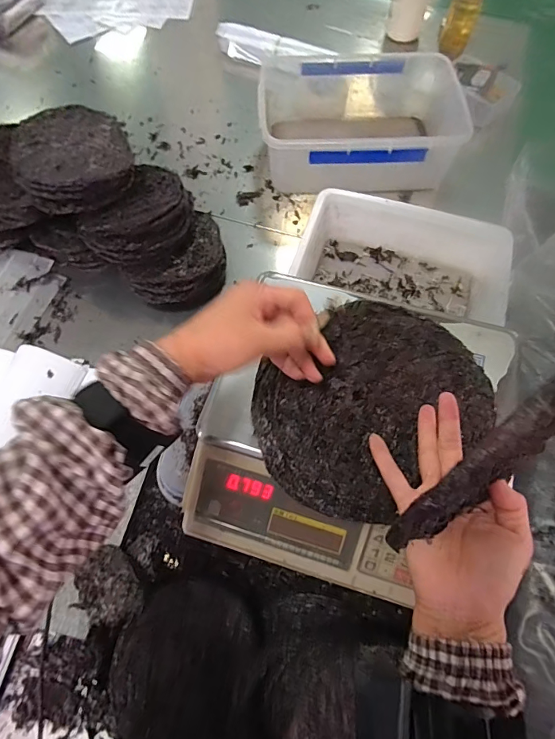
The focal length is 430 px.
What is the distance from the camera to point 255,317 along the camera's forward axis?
0.340 metres

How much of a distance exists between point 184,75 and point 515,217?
1079 millimetres

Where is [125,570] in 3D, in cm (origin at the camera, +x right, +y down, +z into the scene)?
(-21.3, 28.2, 60.2)

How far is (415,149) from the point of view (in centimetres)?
86.5

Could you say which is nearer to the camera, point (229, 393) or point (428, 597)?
point (428, 597)

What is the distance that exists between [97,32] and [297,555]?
1497 mm

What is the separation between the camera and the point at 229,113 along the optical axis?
1.083 meters

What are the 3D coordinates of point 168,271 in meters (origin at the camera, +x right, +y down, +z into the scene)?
(-0.200, -0.180, 0.784)

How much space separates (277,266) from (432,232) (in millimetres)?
311

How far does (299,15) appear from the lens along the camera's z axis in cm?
129.6

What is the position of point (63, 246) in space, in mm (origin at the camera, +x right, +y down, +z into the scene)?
(-416, -240, 835)

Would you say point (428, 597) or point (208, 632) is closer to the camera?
point (428, 597)

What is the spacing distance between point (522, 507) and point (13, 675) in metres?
0.680

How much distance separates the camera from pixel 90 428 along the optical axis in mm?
282

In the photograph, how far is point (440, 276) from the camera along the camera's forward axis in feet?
2.794

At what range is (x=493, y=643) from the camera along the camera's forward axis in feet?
0.947

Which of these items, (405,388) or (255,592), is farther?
(255,592)

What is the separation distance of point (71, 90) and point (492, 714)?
1433mm

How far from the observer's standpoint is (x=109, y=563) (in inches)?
23.88

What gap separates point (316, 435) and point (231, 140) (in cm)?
90.8

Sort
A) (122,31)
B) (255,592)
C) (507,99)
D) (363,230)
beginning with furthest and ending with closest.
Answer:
(122,31), (507,99), (363,230), (255,592)

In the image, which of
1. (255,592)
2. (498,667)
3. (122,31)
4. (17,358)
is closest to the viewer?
(498,667)

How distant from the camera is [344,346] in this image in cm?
41.4
